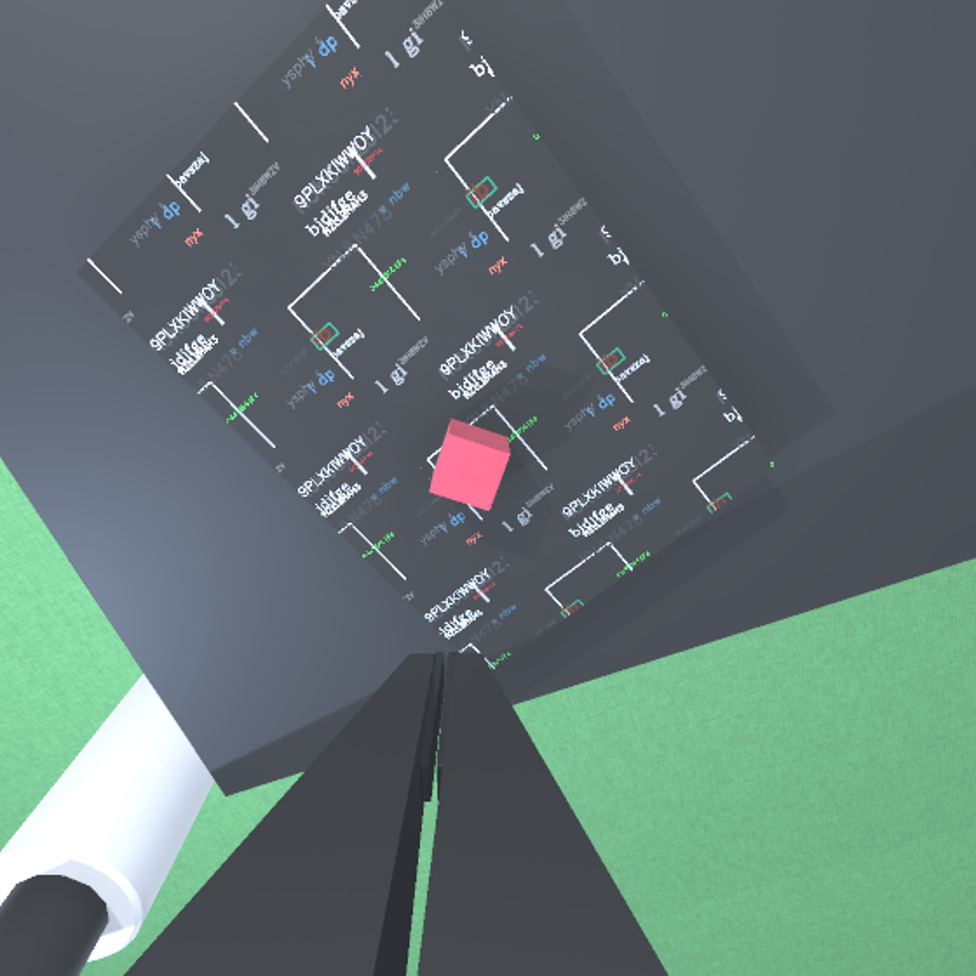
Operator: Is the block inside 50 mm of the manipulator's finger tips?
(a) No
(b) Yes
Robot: a
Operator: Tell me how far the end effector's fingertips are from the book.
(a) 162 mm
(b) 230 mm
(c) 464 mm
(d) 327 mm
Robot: a
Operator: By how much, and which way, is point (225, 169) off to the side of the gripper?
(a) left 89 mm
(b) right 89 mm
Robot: a
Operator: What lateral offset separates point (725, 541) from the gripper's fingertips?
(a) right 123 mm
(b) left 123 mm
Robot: a
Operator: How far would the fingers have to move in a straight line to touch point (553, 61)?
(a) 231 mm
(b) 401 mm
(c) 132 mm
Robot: a
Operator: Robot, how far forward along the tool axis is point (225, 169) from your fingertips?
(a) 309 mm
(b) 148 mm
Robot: b
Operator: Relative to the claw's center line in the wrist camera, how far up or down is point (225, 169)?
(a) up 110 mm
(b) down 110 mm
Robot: a
